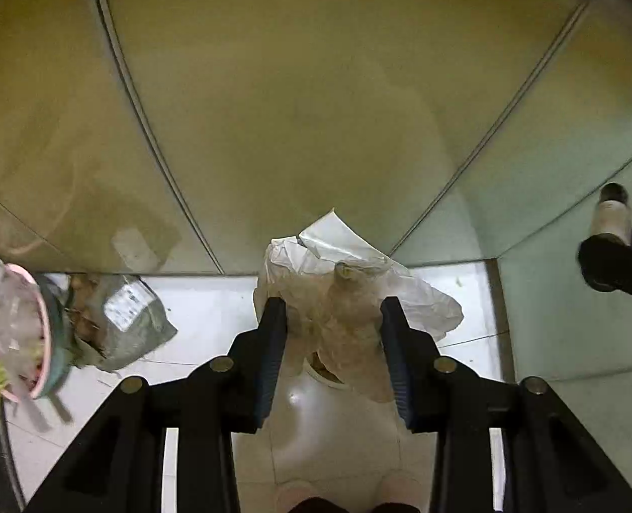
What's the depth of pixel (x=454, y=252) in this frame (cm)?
65.7 cm
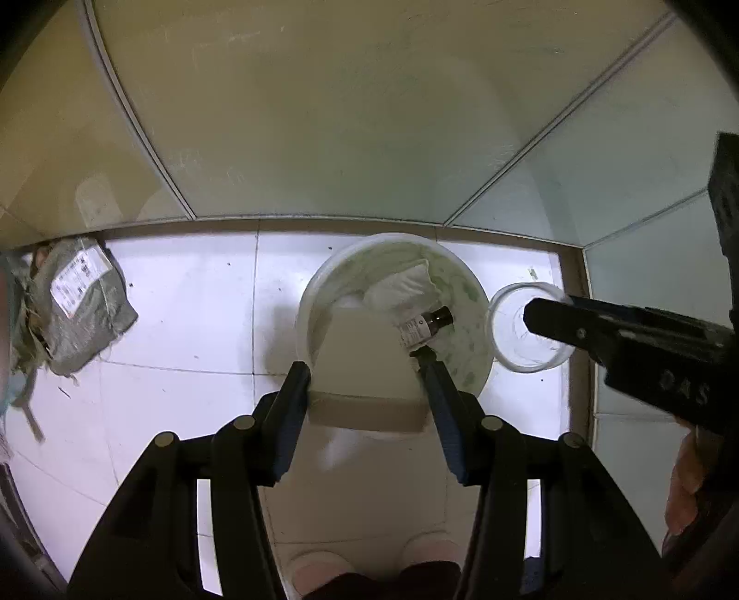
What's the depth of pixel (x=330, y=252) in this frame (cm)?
38.5 cm
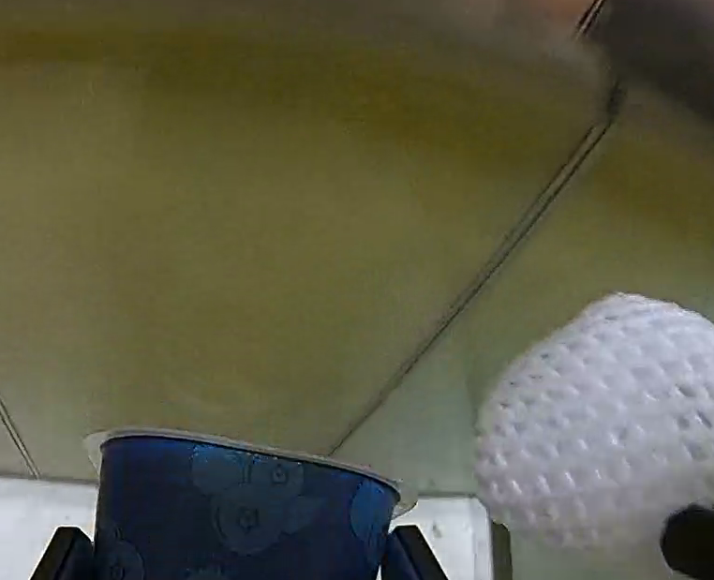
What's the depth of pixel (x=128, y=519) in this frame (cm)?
9.1 cm
